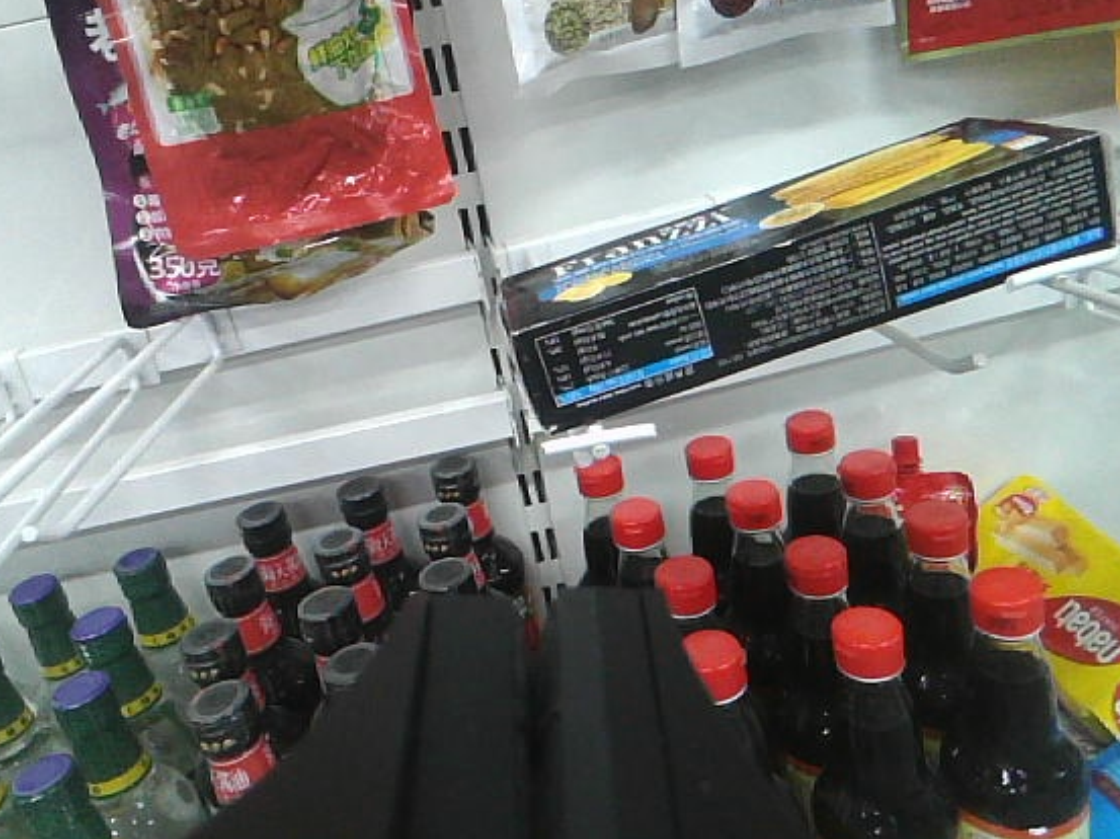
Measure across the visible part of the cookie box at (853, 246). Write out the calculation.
Actual size ≈ 19.8 cm
Opposite edges: (514, 356), (1108, 165)
Apparent size = √((1108 - 514)² + (356 - 165)²) = 624 px
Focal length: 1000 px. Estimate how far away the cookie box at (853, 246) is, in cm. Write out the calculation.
Depth = focal length × actual size / apparent size = 1000 × 19.8 / 624 = 31.7 cm
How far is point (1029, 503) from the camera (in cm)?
74.7
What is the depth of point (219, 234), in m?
0.52
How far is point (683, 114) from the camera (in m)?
0.63
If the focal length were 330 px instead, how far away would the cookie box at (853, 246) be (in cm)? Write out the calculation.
Depth = focal length × actual size / apparent size = 330 × 19.8 / 624 = 10.5 cm
